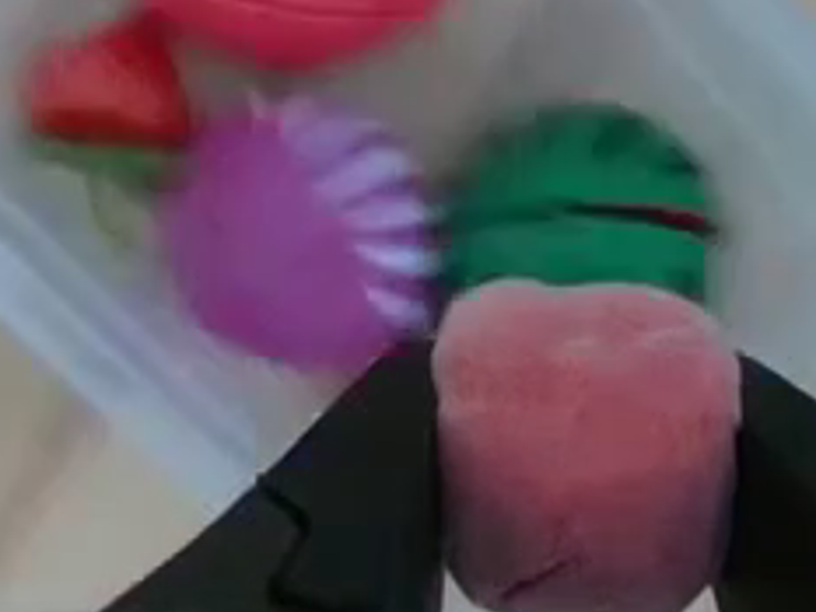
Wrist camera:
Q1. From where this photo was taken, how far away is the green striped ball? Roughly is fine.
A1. 22 centimetres

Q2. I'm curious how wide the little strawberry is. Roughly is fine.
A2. 3 centimetres

